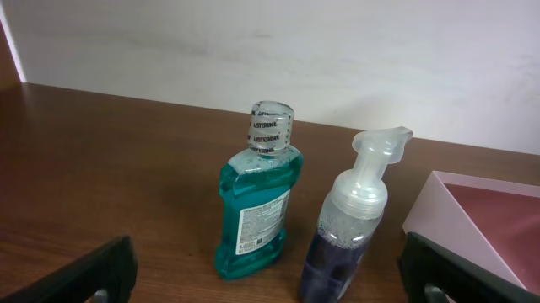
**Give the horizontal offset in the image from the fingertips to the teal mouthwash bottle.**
Left: 8 millimetres.

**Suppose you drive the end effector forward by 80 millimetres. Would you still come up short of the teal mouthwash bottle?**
Yes.

